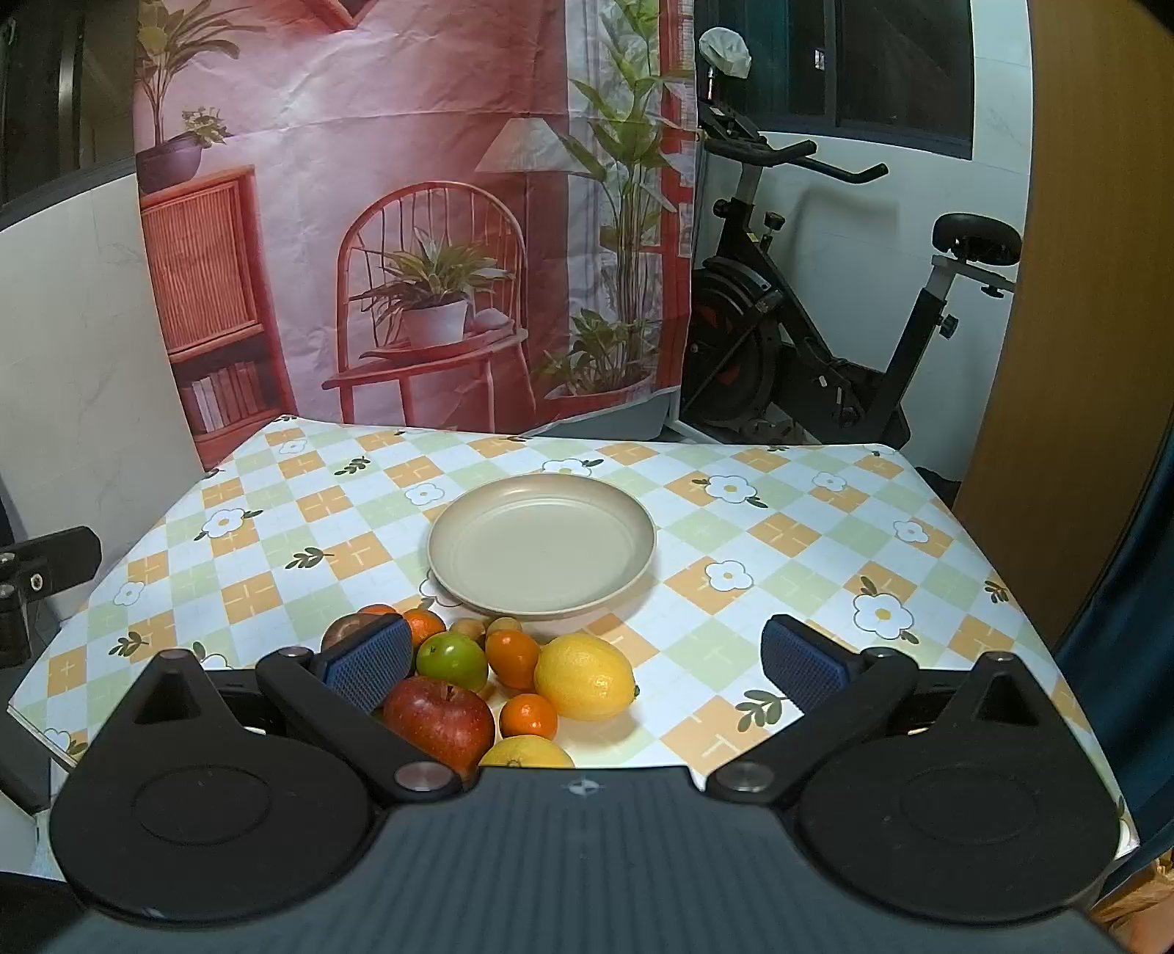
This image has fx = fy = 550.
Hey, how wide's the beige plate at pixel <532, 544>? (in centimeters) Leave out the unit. 19
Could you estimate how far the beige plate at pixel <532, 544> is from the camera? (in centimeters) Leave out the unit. 49
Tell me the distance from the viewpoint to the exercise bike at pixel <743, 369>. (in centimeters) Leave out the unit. 145
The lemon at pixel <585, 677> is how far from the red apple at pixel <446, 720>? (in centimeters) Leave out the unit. 9
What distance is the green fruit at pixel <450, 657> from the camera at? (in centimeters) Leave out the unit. 33
